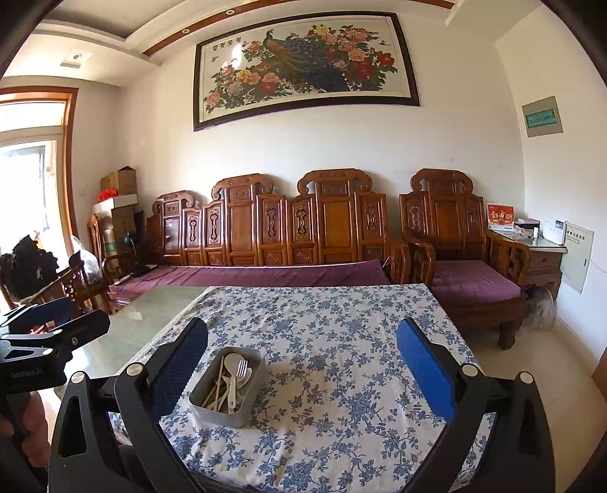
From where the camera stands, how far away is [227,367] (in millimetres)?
519

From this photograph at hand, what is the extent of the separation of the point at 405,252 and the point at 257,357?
79.4 centimetres

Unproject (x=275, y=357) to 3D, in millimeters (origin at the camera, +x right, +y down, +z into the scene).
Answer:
(-72, 276, 596)

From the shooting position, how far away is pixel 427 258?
1.023m

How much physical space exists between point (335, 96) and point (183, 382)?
1838 mm

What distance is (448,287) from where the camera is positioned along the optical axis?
1.011 metres

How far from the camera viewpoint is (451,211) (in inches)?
56.21

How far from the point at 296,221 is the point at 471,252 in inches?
52.52

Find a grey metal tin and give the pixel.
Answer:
(224,411)

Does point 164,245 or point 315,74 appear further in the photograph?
point 164,245

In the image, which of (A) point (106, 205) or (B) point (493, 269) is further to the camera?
(A) point (106, 205)

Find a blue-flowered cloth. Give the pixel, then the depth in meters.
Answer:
(341,341), 0.639 meters

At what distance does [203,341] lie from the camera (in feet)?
0.352

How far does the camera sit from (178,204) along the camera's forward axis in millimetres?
1837

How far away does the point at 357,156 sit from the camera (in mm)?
1541

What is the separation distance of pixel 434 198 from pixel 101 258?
2.737 meters

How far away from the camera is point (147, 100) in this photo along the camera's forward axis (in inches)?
64.25

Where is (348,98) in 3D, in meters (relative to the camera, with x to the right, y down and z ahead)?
(0.342, -1.151, 1.406)

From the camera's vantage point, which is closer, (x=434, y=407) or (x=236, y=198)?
(x=434, y=407)

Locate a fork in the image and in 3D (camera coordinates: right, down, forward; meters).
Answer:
(241, 369), at (-0.148, 0.276, 0.506)
